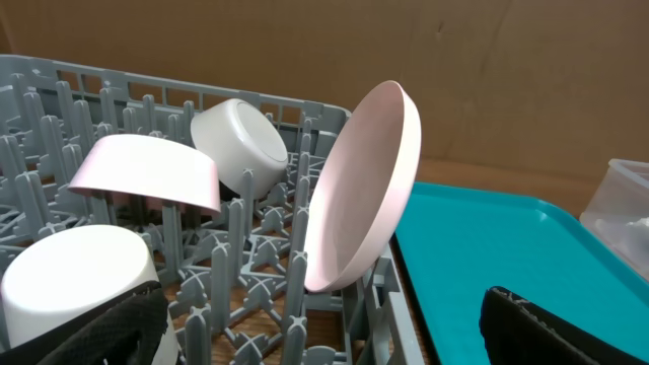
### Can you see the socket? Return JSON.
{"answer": false}

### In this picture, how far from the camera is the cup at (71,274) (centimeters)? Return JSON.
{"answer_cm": 14.9}

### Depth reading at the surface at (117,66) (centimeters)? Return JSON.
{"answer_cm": 54.0}

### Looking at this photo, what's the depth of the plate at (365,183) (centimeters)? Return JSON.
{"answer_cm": 29.2}

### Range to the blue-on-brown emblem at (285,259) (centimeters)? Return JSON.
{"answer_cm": null}

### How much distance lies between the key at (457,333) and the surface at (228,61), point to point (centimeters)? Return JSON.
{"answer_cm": null}

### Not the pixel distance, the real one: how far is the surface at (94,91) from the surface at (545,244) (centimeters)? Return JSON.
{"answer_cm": 67.3}

